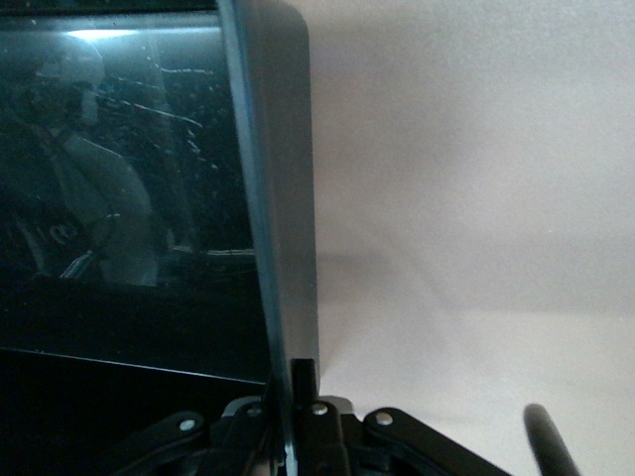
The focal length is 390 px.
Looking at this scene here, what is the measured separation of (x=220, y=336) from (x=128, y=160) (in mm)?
127

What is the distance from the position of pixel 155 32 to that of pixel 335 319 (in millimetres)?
173

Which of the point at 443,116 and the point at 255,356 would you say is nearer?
the point at 443,116

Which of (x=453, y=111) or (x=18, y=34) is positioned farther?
(x=18, y=34)

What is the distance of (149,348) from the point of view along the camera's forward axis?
0.913ft

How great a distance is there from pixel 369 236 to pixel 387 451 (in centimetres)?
11.0

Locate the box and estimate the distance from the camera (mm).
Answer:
(282, 197), 116 mm

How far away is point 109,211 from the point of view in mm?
230

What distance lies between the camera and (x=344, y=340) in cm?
23.2

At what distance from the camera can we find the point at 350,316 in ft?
0.73

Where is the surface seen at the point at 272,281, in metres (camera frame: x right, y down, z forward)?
(-0.013, 0.012, 0.108)

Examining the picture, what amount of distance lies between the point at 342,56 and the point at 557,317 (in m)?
0.17

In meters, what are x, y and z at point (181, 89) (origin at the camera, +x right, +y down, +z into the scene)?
(-0.068, -0.073, 0.186)

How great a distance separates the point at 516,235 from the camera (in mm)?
179

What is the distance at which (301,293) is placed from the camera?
0.16m

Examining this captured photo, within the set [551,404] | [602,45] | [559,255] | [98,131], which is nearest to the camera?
[602,45]

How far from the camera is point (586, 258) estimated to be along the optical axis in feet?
0.58

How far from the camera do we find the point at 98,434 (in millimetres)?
242
